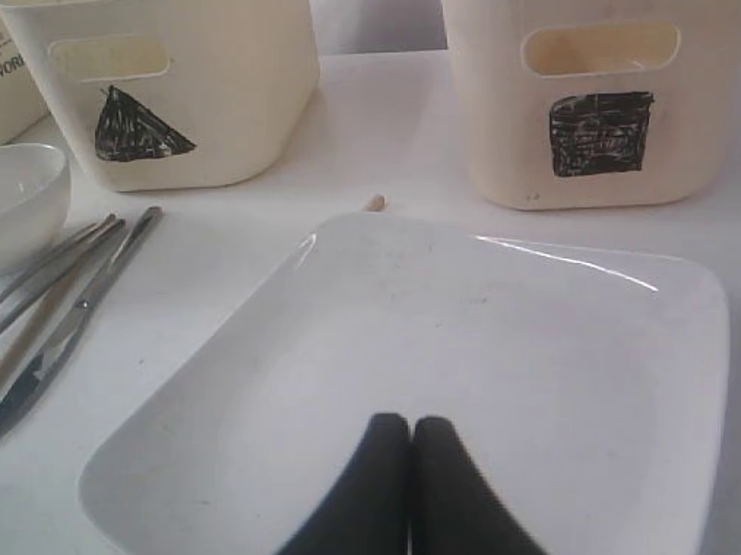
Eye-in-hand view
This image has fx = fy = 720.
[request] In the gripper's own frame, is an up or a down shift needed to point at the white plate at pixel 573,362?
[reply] down
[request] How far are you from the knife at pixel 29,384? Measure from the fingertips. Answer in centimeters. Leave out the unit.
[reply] 33.5
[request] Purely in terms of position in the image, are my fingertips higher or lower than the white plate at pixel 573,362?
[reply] lower
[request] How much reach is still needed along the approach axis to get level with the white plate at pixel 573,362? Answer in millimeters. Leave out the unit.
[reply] 198
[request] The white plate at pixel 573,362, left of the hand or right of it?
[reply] right
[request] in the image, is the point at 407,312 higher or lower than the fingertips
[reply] higher
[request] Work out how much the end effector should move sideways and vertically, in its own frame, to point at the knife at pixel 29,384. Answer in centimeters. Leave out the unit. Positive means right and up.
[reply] -19.9, -12.0
